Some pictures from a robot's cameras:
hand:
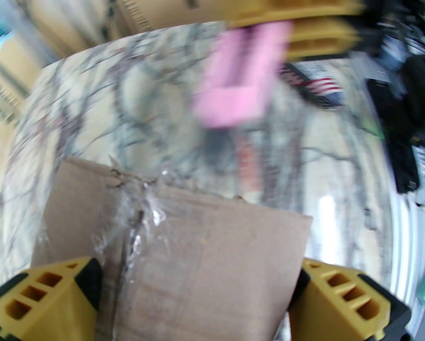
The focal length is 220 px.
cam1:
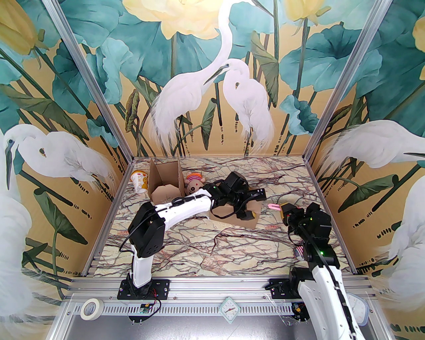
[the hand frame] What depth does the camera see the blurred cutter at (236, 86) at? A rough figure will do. Roughly 81 millimetres from the viewpoint.
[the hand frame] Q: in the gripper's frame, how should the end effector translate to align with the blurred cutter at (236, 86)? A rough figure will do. Correction is 23 millimetres to the right and 72 millimetres up.
